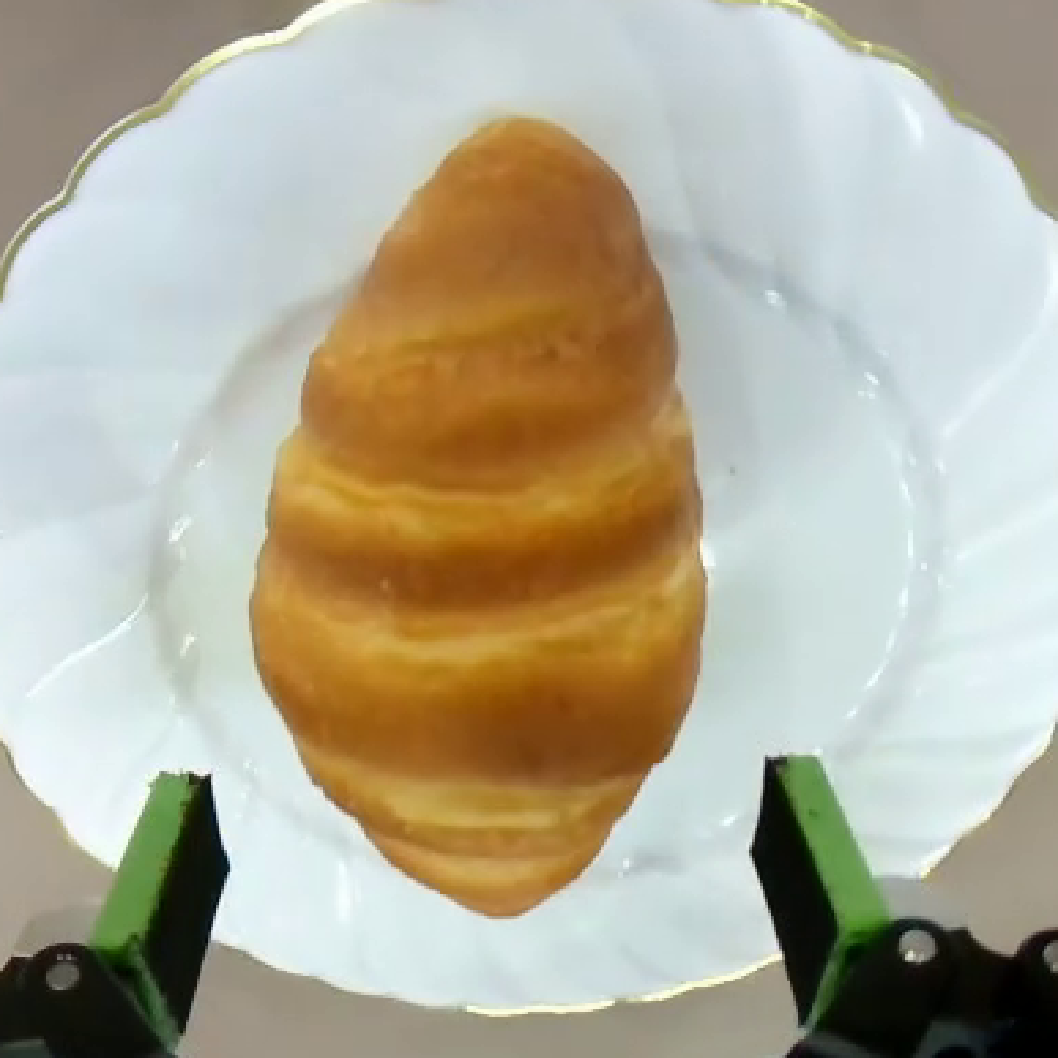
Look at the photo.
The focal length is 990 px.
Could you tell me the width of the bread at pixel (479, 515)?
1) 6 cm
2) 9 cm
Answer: 1
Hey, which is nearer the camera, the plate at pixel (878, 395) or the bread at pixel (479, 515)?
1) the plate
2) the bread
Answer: 2
